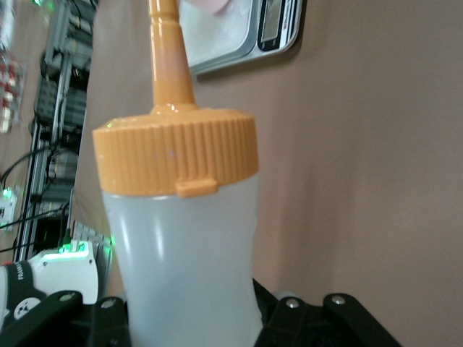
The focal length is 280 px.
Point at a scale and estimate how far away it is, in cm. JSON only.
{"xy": [249, 29], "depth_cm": 31.7}
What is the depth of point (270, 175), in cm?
31.2
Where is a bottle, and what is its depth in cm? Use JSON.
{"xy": [177, 165], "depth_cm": 7.4}
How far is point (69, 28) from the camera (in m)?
1.284
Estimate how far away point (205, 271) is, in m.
0.085
